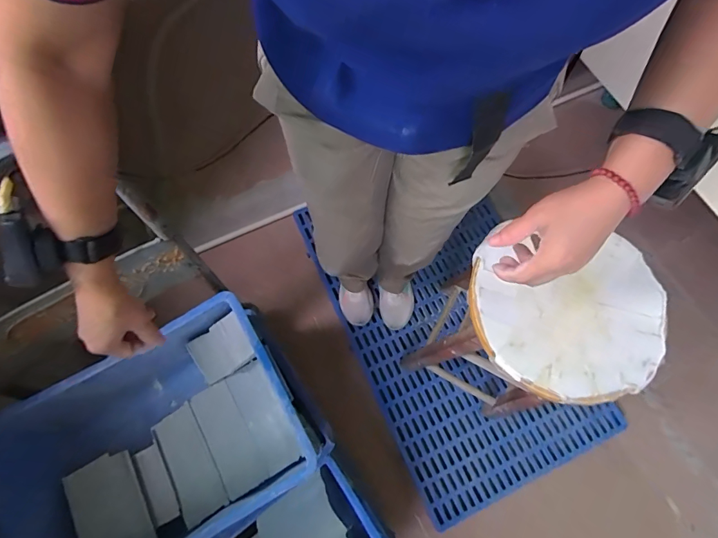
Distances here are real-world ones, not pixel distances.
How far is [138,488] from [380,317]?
2.303 ft

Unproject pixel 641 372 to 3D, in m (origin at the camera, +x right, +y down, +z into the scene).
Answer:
(0.394, 0.144, 0.557)

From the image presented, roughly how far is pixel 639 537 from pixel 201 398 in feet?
4.25

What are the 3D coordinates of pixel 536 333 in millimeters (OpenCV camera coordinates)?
(256, 92, 576)

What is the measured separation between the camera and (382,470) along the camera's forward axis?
3.536 ft

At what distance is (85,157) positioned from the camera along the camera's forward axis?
33.7 centimetres

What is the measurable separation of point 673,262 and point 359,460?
3.999 feet

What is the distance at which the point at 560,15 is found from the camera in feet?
0.70

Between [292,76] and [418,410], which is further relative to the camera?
[418,410]

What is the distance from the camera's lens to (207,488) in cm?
71.7

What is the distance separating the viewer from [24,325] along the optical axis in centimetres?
66.9

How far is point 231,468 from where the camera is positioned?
0.73 metres

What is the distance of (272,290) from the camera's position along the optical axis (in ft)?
4.12

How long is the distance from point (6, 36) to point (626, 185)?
18.92 inches

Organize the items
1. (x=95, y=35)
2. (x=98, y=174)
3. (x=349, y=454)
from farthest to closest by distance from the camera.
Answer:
(x=349, y=454), (x=98, y=174), (x=95, y=35)

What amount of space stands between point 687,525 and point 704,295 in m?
0.69

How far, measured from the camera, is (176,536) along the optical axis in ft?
2.25

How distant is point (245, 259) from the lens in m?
1.26

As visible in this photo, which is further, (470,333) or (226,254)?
(226,254)

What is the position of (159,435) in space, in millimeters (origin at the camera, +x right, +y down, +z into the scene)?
(-371, 310, 741)

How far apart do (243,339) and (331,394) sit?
1.477 feet

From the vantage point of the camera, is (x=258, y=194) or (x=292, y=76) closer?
(x=292, y=76)

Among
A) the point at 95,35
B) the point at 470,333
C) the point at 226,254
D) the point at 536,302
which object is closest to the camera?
the point at 95,35
